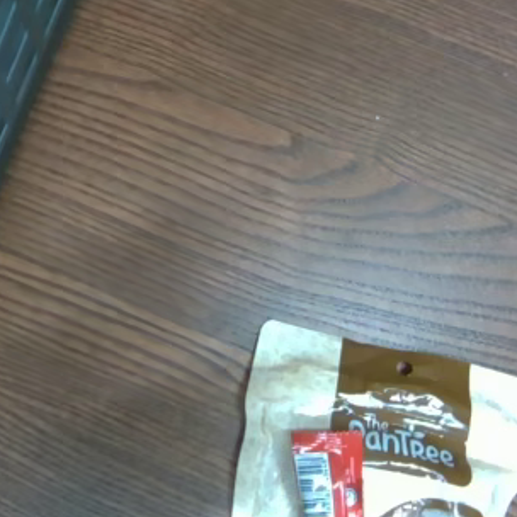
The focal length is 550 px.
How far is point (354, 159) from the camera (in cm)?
31.0
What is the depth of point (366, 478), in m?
0.261
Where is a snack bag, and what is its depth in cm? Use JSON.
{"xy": [448, 417], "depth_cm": 27.7}
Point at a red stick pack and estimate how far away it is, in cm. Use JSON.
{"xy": [330, 451], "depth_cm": 26.0}
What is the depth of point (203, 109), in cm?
31.0
